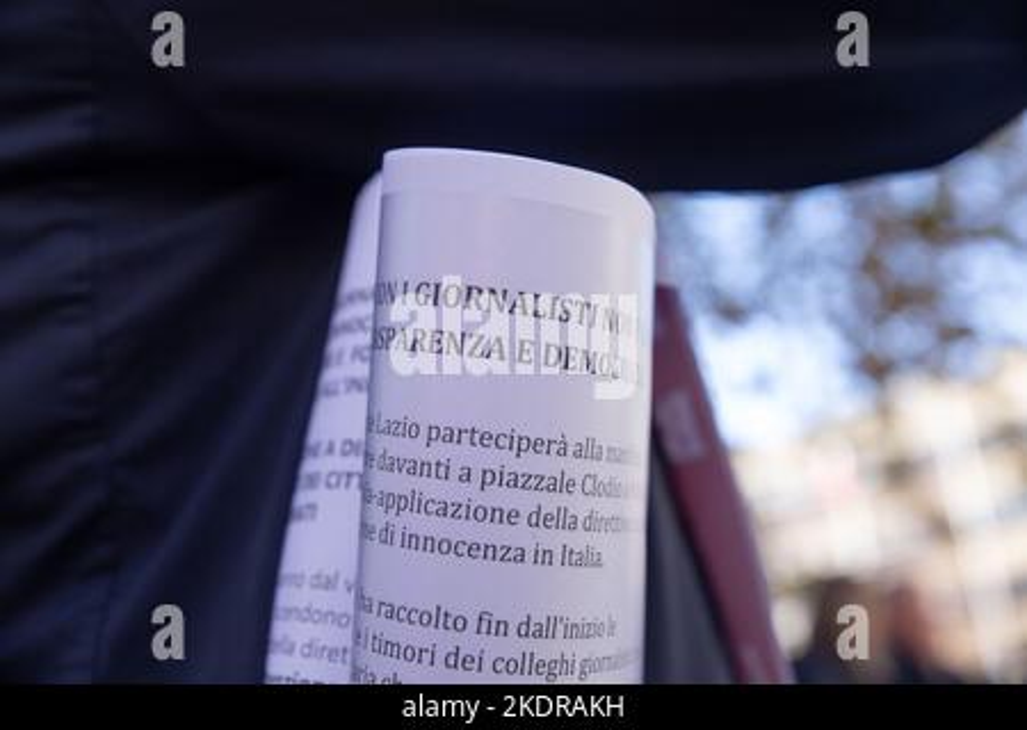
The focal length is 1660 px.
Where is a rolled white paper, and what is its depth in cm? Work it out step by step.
Location: (505, 423)
Opposite edges: (496, 678), (514, 158)
Apparent span = sqrt((514 - 496)^2 + (678 - 158)^2) = 520 px
Real span: about 8.3 cm
Distance from the camera = focal length * real span / apparent span = 1660 * 8.3 / 520 = 26.5 cm
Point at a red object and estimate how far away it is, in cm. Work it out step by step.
Location: (708, 496)
Opposite edges: (658, 286), (763, 678)
Apparent span = sqrt((763 - 658)^2 + (678 - 286)^2) = 406 px
Real span: about 8.4 cm
Distance from the camera = focal length * real span / apparent span = 1660 * 8.4 / 406 = 34.3 cm
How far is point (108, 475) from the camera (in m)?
0.306
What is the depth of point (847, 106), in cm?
32.6
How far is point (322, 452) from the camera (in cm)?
29.9
